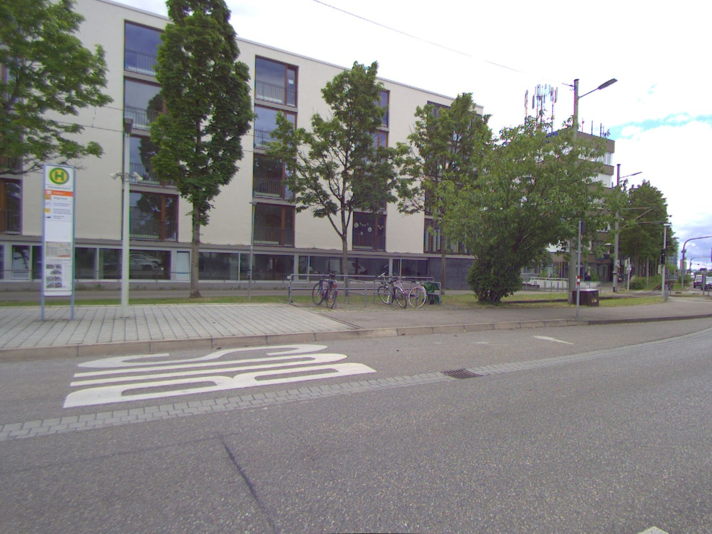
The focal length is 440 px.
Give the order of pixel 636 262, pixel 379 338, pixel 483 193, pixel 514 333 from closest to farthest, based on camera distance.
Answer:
pixel 379 338
pixel 514 333
pixel 483 193
pixel 636 262

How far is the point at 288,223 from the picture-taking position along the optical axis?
28.6 meters

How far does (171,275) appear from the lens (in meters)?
22.5

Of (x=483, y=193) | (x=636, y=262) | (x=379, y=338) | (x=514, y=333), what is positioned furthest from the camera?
(x=636, y=262)

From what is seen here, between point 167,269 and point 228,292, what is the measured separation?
4.23m

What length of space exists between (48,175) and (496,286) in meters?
13.5

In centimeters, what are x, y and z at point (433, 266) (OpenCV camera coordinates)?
(542, -6, 3018)

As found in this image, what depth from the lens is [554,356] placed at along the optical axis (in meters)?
8.15

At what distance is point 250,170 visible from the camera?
2544 centimetres

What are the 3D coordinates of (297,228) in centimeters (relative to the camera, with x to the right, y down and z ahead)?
(-351, -225, 2671)

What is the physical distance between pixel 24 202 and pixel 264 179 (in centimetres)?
1238

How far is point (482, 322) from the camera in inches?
438

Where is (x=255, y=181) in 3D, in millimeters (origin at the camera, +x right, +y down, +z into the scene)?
(-6347, -5219, 28124)

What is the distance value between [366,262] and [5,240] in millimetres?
41328

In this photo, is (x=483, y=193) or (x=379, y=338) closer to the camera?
(x=379, y=338)

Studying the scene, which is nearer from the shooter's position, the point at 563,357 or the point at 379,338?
the point at 563,357

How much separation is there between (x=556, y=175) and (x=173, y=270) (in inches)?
715

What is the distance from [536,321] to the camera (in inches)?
475

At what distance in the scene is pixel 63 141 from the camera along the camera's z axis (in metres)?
15.1

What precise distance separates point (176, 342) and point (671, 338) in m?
11.3

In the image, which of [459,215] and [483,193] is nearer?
[483,193]

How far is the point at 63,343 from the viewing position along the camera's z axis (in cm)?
695

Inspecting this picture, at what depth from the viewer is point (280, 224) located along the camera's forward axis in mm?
26388
